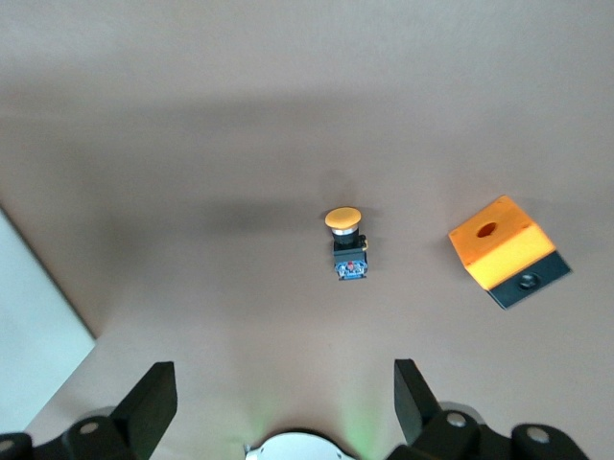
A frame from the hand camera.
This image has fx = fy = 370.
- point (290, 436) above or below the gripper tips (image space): below
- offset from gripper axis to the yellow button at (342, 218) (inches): 1.9 to the right, 1.9 up
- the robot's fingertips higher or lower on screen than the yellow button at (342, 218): lower
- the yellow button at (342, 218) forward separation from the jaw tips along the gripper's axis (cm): 23.5
